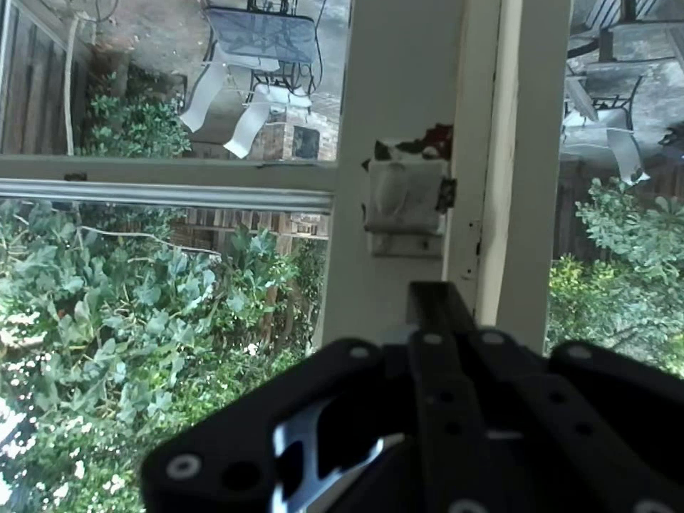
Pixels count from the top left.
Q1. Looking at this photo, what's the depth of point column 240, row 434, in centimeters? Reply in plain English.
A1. In this image, the depth of point column 240, row 434 is roughly 9.2 cm.

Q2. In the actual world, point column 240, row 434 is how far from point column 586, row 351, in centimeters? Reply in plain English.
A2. Point column 240, row 434 and point column 586, row 351 are 7.9 cm apart.

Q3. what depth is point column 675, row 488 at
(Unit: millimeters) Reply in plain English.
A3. Measured from the camera, point column 675, row 488 is 74 mm away.

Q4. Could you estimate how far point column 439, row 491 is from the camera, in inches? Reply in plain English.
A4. The z-distance from the camera to point column 439, row 491 is 2.8 in.

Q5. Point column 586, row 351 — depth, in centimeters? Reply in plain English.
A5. Measured from the camera, point column 586, row 351 is 11.9 cm away.

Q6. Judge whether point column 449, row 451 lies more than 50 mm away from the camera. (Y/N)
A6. Y

